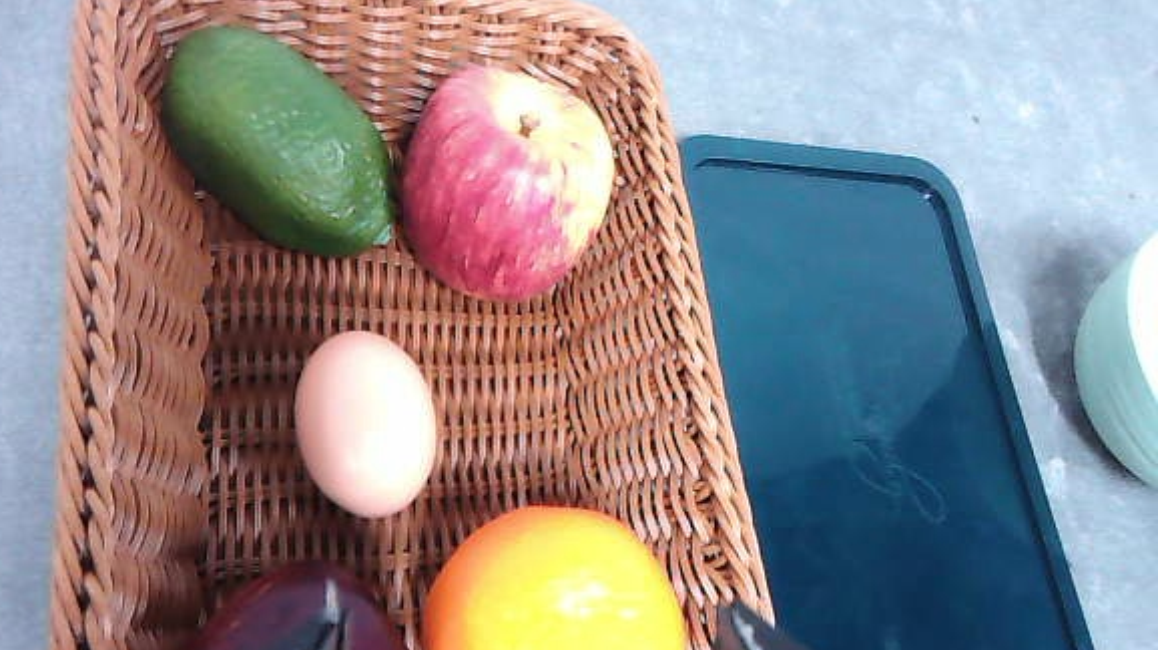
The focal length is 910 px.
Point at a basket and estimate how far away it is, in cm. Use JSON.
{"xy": [581, 396], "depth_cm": 34.2}
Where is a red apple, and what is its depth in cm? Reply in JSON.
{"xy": [508, 165], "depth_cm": 28.5}
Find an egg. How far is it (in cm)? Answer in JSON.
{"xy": [362, 406], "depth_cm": 27.6}
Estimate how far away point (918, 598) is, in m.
0.38
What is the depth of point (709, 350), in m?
0.31
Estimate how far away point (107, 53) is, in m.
0.27
